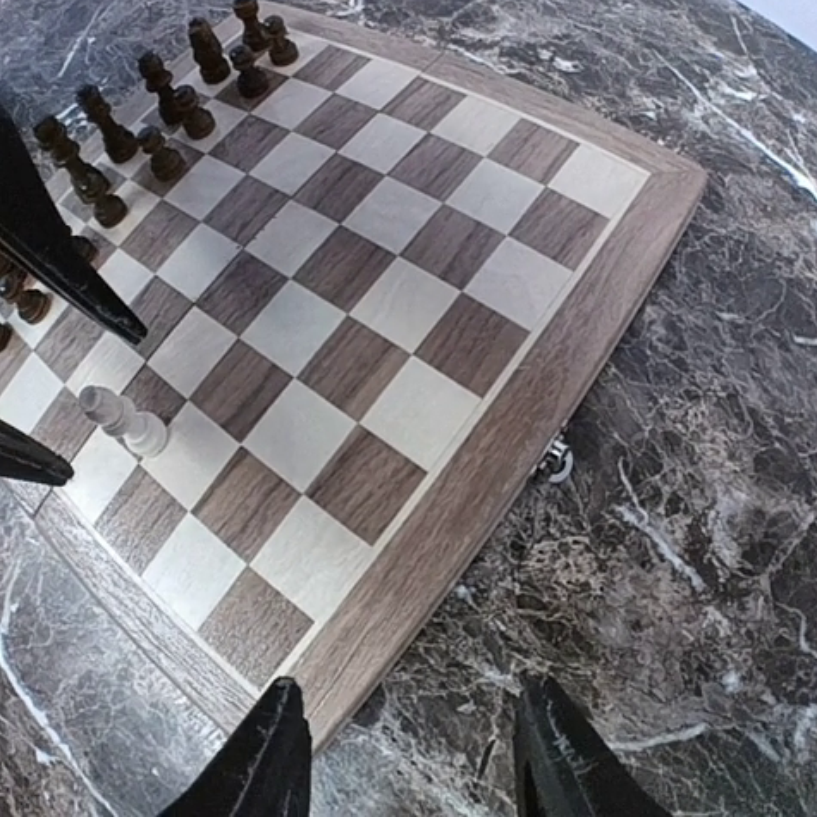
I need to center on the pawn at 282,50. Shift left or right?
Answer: For the pawn at 282,50, it's left.
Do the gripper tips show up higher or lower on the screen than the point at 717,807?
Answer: In the picture, the gripper tips appear higher than the point at 717,807.
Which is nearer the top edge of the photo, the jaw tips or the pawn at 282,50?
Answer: The pawn at 282,50 is nearer the top of the photo than the jaw tips.
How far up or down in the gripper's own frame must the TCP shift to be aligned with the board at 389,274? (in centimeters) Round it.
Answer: The gripper should go 4 centimeters up.
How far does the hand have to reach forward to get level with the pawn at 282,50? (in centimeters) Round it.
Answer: Roughly 25 centimeters ahead of the tips.
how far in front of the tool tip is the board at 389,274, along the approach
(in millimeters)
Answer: About 157 millimeters.
